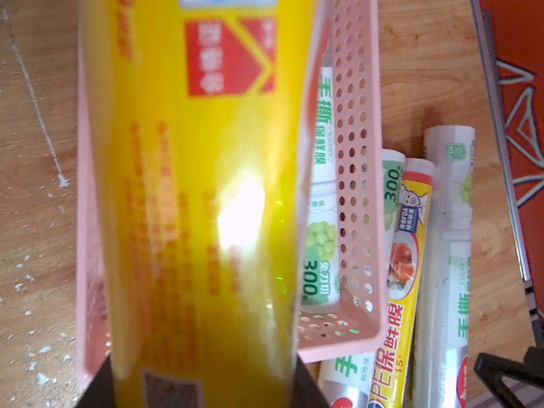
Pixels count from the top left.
the camera and the pink basket at pixel column 354, row 97 less than 18cm apart? Answer: no
The surface at column 339, row 312 is less than 20cm from camera, true? Answer: no
please estimate depth for the yellow plastic wrap roll at pixel column 197, row 147
A rough figure will do. Answer: 5cm
which is nearer, the surface at column 54, row 34 or the surface at column 201, row 90 Answer: the surface at column 201, row 90
Between the pink basket at pixel column 354, row 97 and the yellow plastic wrap roll at pixel column 197, row 147, how far is it? A rough figure will do. Answer: 31cm
Which is farther away in this picture, the surface at column 532, row 4 or the surface at column 429, row 172? Answer: the surface at column 532, row 4
If I'm looking through this camera, how far away is the surface at column 89, row 338? A rough figure will do. Answer: 22cm
Measure the surface at column 201, row 90 to the surface at column 429, row 172, straight line. A rough figure will do. Answer: 40cm
